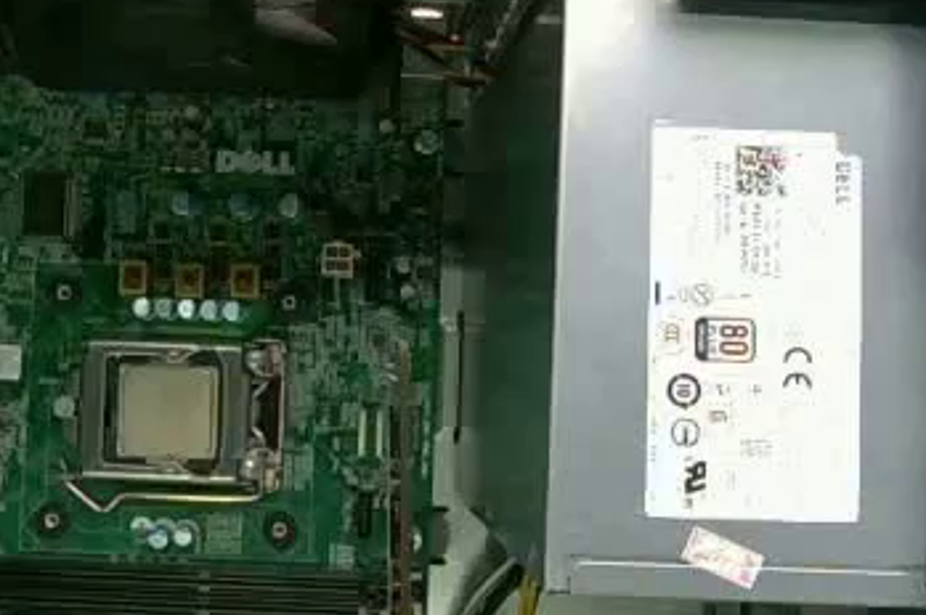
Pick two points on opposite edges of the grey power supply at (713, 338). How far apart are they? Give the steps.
True size ≈ 11.6 cm
Endpoints: (707, 594), (722, 13)
Apparent size = √((722 − 707)² + (594 − 13)²) = 581 px
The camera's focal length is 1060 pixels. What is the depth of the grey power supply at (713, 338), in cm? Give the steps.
Distance = focal length × true size / apparent size = 1060 × 11.6 / 581 = 21.2 cm
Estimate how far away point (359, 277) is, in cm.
35.0
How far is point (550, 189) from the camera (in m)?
0.220
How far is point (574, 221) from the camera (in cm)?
21.1
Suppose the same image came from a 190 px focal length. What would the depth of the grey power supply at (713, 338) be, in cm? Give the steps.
Distance = focal length × true size / apparent size = 190 × 11.6 / 581 = 3.8 cm
